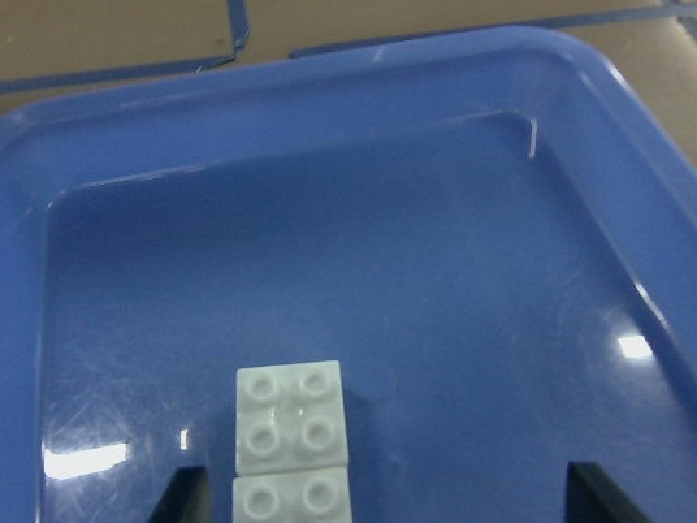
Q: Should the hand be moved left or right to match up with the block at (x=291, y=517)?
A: left
